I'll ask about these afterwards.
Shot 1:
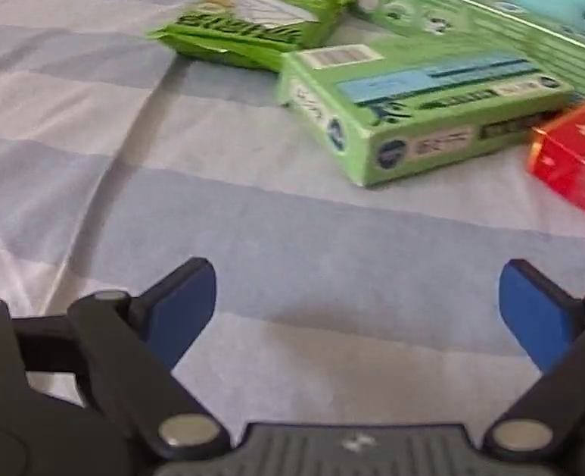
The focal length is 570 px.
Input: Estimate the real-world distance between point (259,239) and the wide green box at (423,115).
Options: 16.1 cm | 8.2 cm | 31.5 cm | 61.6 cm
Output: 8.2 cm
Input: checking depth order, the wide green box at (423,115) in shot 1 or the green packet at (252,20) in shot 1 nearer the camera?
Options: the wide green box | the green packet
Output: the wide green box
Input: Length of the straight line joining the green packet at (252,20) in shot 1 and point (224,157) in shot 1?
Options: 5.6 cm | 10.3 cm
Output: 10.3 cm
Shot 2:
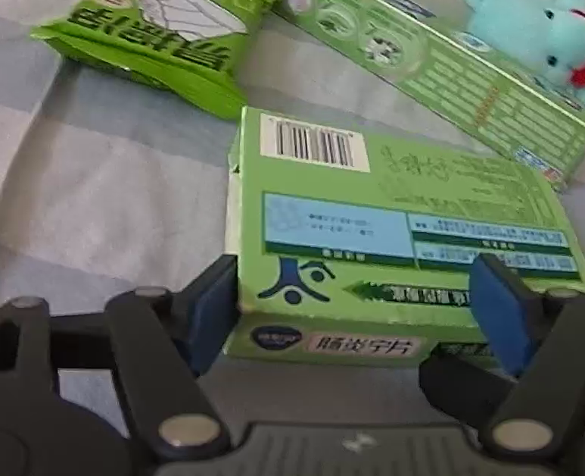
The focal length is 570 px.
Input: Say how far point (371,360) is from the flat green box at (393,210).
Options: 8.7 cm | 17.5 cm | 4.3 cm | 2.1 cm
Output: 4.3 cm
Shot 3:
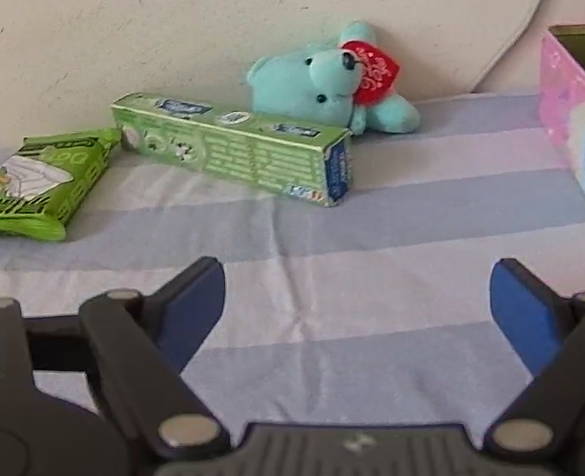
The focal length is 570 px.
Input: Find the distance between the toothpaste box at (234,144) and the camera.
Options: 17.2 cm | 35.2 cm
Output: 35.2 cm
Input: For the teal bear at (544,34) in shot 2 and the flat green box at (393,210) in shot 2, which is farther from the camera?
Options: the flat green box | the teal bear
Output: the teal bear
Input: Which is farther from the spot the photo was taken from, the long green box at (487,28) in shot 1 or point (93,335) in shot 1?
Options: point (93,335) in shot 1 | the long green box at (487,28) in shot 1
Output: the long green box at (487,28) in shot 1
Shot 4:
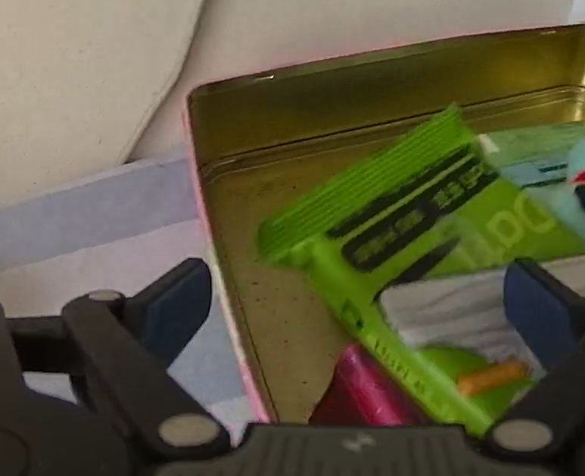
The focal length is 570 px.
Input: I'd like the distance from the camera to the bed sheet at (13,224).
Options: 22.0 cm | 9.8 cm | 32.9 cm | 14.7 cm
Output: 32.9 cm
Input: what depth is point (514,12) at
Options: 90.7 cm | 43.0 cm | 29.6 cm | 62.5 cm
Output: 43.0 cm
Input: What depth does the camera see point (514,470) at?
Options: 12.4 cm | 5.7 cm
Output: 5.7 cm
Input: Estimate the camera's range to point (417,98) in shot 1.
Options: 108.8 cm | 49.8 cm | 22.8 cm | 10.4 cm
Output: 22.8 cm
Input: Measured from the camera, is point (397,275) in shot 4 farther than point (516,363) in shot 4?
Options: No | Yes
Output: Yes
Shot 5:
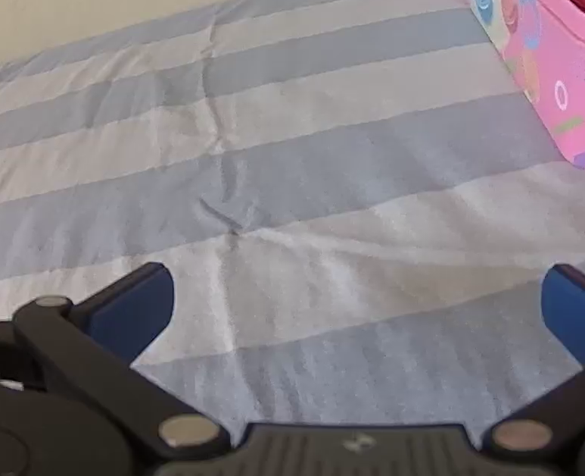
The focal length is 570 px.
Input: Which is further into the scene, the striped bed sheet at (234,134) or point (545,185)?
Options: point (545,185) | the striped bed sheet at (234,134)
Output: the striped bed sheet at (234,134)
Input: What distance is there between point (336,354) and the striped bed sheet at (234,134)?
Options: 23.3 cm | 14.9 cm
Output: 14.9 cm
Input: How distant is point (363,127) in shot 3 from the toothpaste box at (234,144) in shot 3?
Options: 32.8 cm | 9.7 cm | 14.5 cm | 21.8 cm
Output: 9.7 cm
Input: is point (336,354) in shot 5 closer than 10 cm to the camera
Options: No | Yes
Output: No
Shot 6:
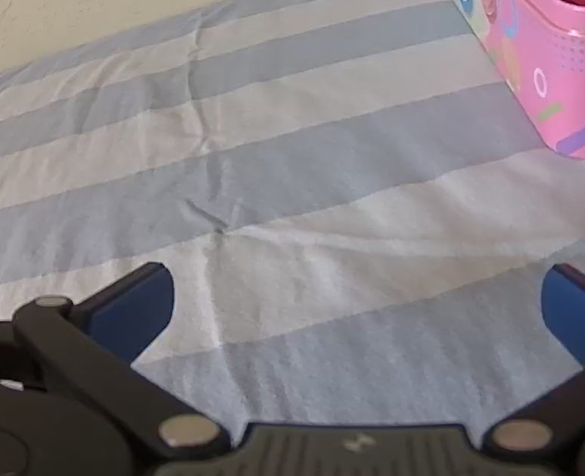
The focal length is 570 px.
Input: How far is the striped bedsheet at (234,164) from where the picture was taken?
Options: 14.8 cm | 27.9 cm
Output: 27.9 cm
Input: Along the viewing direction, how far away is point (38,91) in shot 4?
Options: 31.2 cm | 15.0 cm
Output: 31.2 cm
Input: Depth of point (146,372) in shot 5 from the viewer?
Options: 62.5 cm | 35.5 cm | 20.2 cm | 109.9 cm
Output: 20.2 cm
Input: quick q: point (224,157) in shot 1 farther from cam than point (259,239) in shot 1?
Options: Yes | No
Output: Yes
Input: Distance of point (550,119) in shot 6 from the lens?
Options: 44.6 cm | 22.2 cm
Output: 22.2 cm
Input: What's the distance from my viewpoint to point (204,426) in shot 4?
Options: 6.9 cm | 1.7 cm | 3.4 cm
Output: 6.9 cm
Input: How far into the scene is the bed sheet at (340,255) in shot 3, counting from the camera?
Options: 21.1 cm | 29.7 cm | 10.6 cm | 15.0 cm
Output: 29.7 cm
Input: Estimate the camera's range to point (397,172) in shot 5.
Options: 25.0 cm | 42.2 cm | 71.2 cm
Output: 25.0 cm
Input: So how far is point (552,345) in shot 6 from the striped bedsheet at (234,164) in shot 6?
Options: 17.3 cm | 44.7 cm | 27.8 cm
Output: 17.3 cm
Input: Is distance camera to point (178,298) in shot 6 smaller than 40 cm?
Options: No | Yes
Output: Yes
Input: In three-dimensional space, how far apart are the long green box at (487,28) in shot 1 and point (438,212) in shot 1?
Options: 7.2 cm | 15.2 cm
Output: 15.2 cm
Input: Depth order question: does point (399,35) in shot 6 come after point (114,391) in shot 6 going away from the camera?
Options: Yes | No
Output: Yes
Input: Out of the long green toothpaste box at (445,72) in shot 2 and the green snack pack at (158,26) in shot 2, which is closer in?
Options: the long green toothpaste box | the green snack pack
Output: the green snack pack
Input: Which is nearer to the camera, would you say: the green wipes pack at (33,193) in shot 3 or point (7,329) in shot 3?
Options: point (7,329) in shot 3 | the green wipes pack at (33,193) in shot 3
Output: point (7,329) in shot 3
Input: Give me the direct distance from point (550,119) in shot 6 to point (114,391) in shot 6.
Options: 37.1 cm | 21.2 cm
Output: 21.2 cm
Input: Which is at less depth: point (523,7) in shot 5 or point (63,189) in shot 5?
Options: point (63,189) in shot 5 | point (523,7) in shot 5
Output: point (523,7) in shot 5
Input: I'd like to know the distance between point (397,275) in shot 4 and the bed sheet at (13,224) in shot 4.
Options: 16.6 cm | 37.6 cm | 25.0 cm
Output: 25.0 cm
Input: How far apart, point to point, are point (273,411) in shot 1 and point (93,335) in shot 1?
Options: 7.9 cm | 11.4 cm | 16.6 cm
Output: 7.9 cm
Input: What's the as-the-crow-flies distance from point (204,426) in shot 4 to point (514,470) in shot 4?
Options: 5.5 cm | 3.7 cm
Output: 3.7 cm
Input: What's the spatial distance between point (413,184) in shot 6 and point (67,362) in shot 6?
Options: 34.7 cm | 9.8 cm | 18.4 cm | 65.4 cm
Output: 18.4 cm
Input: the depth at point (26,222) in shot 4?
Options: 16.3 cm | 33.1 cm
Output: 33.1 cm
